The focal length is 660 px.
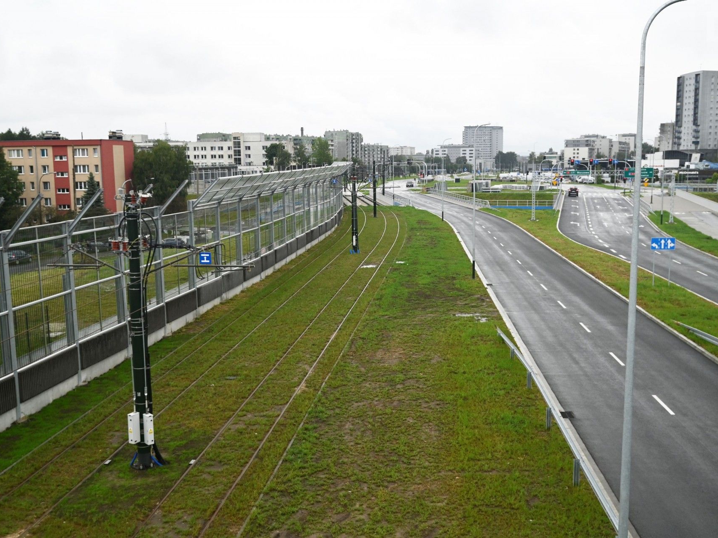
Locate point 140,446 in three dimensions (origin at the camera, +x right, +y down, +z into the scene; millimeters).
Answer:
(-4774, 3891, 14441)

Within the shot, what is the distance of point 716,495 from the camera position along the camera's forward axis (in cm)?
1320

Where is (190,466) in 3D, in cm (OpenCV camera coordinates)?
(-373, 438, 1461)

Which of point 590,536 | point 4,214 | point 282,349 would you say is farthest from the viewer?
point 4,214

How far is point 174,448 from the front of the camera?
51.4ft

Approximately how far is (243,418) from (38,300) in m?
6.51

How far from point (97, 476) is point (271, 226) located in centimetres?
2874

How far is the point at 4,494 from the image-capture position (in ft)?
42.9

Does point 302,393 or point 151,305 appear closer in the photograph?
point 302,393

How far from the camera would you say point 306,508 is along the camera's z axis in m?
12.7

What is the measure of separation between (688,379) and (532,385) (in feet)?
17.0

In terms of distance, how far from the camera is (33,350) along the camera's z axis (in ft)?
58.1

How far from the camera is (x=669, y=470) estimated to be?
14365 millimetres

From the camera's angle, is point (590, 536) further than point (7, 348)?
No

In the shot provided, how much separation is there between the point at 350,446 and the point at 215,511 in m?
4.02

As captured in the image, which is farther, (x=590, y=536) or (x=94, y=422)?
(x=94, y=422)

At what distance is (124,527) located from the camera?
39.4 ft

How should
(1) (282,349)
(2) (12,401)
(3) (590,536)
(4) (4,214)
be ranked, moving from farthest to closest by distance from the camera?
(4) (4,214)
(1) (282,349)
(2) (12,401)
(3) (590,536)

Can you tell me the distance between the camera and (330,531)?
11.9 m

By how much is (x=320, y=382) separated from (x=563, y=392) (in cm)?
732

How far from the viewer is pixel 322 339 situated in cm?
2514

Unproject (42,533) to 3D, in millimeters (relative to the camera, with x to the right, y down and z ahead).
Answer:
(-5629, 4708, 11763)

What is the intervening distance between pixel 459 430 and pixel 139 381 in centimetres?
772
